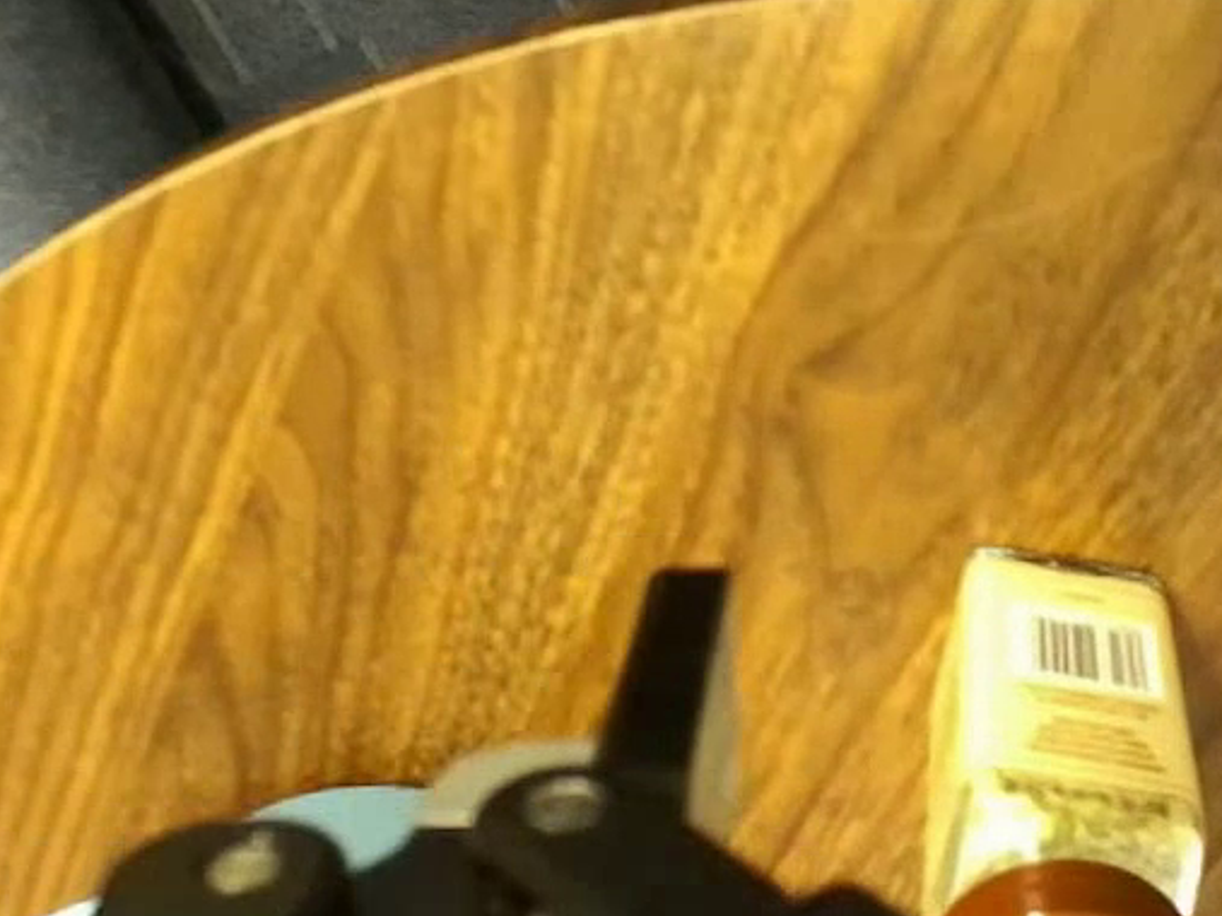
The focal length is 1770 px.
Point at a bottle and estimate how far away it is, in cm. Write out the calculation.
Location: (1066, 774)
Edges: (929, 801), (1199, 796)
Apparent size = sqrt((1199 - 929)^2 + (801 - 796)^2) = 270 px
Physical size: about 4.6 cm
Distance = focal length * physical size / apparent size = 1770 * 4.6 / 270 = 30.2 cm
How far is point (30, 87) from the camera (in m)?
1.168
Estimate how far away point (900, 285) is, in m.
0.338
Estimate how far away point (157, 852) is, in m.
0.107
